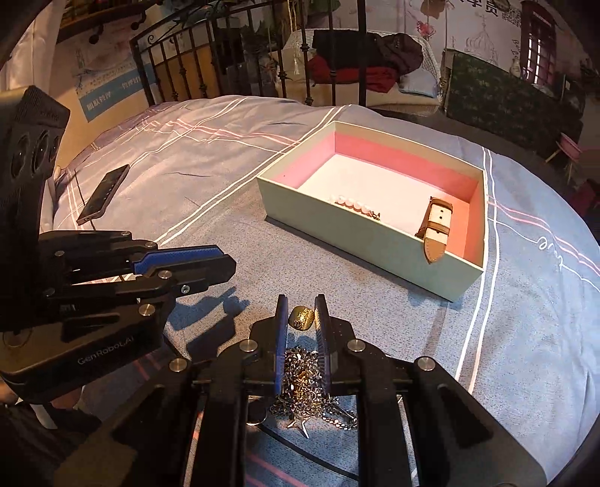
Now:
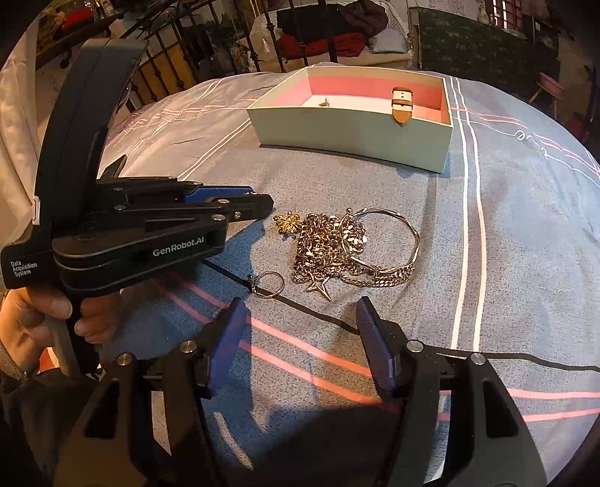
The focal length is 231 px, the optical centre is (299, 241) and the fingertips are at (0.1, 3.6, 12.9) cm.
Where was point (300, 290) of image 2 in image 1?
[281, 424]
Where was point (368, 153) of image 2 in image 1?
[383, 266]
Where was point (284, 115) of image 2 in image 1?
[296, 200]
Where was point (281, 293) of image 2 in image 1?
[263, 423]
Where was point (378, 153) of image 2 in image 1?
[395, 271]
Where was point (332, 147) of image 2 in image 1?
[346, 247]
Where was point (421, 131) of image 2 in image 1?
[448, 267]
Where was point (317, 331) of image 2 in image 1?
[291, 462]
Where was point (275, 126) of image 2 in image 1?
[284, 207]
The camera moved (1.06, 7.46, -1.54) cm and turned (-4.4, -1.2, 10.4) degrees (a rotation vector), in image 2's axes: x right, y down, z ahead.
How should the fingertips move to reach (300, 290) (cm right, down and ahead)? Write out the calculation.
In image 1: (281, 424)
Lens distortion: too large to triangulate
Depth ≈ 13.4 cm
Right of the camera = (x - centre x) × depth / focal length = (300 - 299) × 13.4 / 231 = 0.1 cm
Down from the camera = (y - centre y) × depth / focal length = (290 - 241) × 13.4 / 231 = 2.8 cm
From the fingertips = (right, down, depth) - fingertips = (0.1, 2.8, 13.4) - (0.1, 3.6, 12.9) = (0.0, -0.8, 0.5) cm
If I closed now, would that point be between the fingertips? maybe
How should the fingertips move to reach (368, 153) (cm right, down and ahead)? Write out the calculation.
In image 1: (383, 266)
Lens distortion: too large to triangulate
Depth ≈ 19.4 cm
Right of the camera ≈ 6.3 cm
Down from the camera ≈ -8.1 cm
From the fingertips = (right, down, depth) - fingertips = (6.3, -8.1, 19.4) - (0.1, 3.6, 12.9) = (6.2, -11.7, 6.5) cm
If I closed now, would that point be between the fingertips? no
